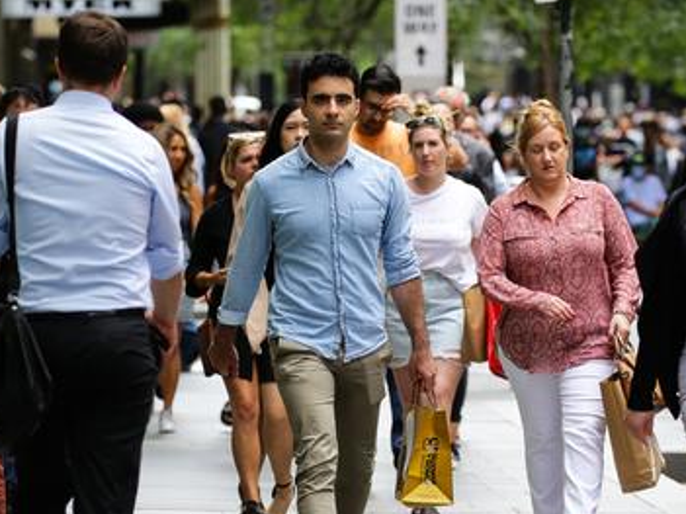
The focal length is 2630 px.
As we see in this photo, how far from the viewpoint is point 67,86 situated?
7.20 metres

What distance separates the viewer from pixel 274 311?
9102mm

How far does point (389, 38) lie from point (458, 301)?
6299cm

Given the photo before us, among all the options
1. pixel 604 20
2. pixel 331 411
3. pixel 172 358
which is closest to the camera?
pixel 331 411

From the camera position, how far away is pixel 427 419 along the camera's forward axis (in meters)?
9.64

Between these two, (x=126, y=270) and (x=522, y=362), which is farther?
(x=522, y=362)

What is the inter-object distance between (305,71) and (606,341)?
168 centimetres

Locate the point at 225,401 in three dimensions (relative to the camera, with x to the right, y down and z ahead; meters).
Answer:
(-0.76, 0.94, 17.02)

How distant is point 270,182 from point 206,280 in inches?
88.6

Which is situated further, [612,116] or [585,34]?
[612,116]

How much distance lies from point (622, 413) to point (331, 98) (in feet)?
5.58

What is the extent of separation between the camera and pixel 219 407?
17002mm

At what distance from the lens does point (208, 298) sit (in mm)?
11526

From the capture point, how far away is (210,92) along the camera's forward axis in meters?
52.9

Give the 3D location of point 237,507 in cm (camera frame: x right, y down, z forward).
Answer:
(-49, 115, 1213)

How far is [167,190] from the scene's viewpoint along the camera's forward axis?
7171mm

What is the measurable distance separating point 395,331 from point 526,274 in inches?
59.0

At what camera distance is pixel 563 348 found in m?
9.96

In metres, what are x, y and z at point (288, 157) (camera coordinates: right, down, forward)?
(-0.19, -0.35, 9.11)

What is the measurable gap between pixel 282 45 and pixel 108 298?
230 ft

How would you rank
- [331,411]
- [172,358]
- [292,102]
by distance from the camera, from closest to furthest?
[331,411] < [292,102] < [172,358]

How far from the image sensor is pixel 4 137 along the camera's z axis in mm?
7114

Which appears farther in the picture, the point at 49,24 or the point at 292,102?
the point at 49,24
